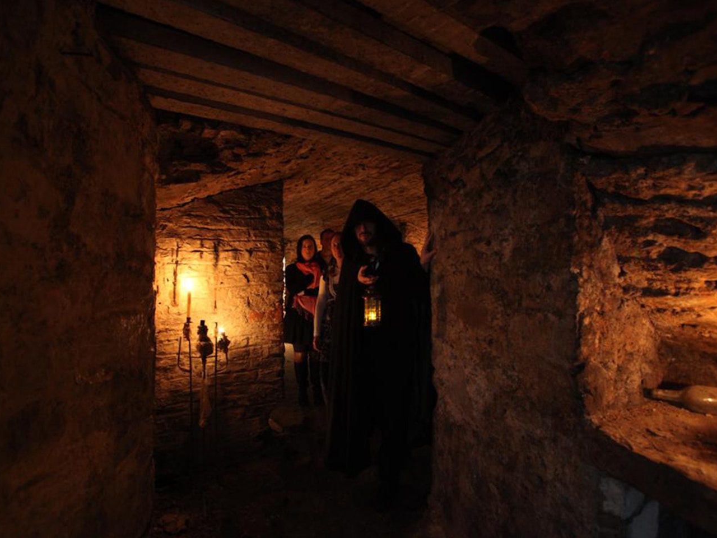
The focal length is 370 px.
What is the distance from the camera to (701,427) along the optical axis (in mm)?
1489

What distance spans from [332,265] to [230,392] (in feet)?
6.57

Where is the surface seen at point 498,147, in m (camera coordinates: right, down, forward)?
(0.71, -0.61, 1.85)

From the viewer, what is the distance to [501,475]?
5.95 ft

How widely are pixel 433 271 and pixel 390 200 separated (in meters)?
2.93

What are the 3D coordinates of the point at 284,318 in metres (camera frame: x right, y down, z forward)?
(-0.96, 0.64, 4.79)

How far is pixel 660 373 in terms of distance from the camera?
1775 millimetres

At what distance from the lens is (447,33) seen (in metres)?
1.32

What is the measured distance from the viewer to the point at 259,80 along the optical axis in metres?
1.55

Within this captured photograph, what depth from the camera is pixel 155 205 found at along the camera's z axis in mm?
1828

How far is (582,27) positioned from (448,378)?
1851mm

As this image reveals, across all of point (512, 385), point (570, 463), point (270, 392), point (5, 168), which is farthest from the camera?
point (270, 392)

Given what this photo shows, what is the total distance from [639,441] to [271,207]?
373 centimetres

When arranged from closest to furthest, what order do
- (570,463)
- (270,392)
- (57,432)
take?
(57,432)
(570,463)
(270,392)

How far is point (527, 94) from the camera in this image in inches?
53.8

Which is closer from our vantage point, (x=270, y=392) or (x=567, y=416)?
(x=567, y=416)

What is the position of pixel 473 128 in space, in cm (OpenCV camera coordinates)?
(64, -78, 204)

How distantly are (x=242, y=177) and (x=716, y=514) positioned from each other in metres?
3.74

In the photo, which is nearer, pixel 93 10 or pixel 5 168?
pixel 5 168

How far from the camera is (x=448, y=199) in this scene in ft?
7.62

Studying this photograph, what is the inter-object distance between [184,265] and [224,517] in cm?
229

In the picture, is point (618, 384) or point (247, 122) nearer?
point (618, 384)

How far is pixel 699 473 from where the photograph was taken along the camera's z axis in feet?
3.80
